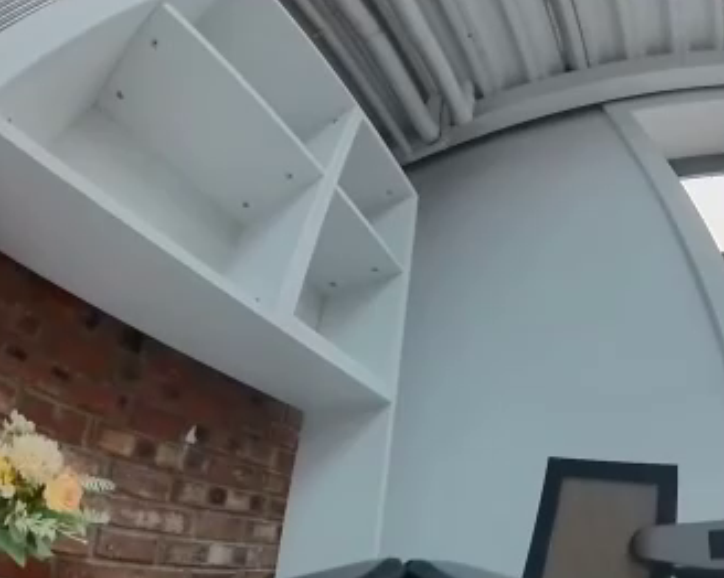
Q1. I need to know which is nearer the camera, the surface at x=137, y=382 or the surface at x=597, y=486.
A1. The surface at x=597, y=486.

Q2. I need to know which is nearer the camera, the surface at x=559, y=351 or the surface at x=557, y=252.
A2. The surface at x=559, y=351.

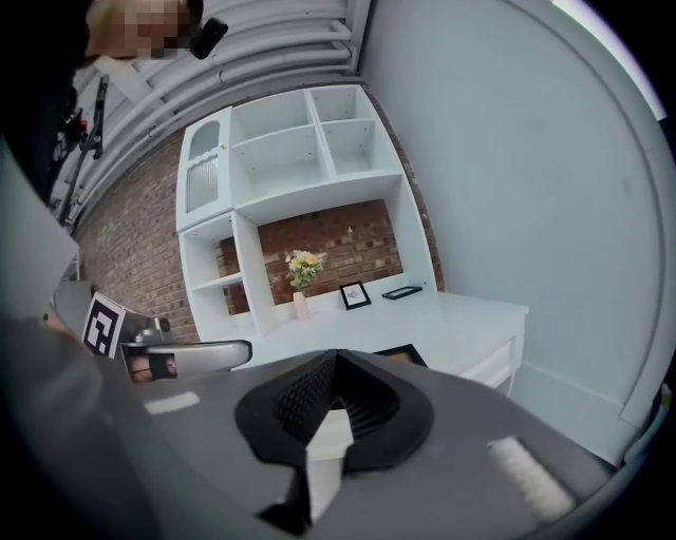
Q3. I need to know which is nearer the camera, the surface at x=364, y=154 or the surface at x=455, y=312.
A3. The surface at x=455, y=312.

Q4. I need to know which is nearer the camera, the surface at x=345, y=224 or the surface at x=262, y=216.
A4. The surface at x=262, y=216.

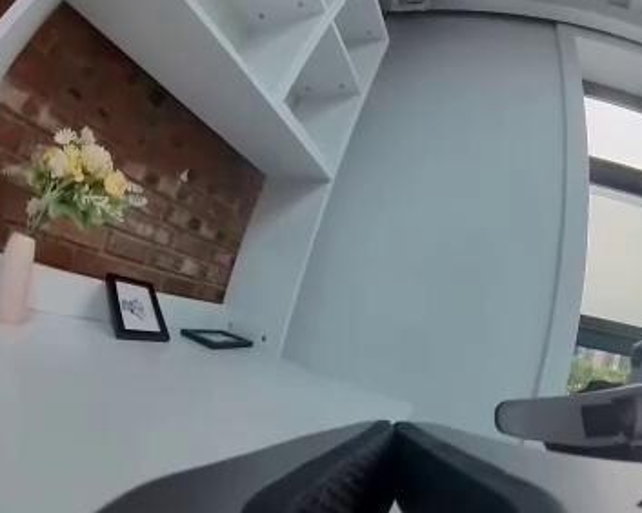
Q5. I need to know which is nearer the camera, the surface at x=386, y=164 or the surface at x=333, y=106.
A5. The surface at x=333, y=106.

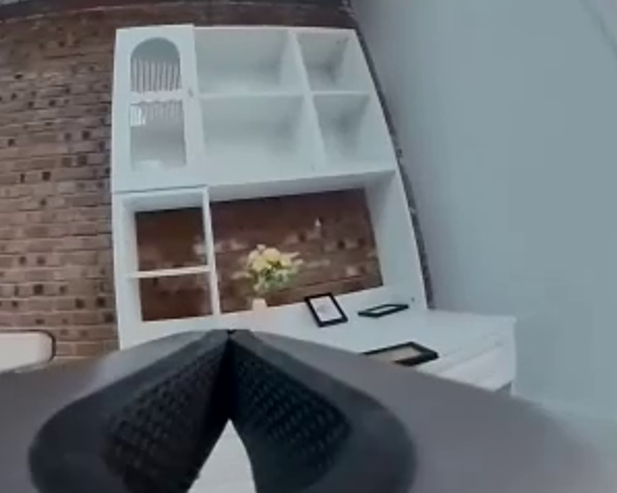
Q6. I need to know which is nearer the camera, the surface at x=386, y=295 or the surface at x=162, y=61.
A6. The surface at x=162, y=61.

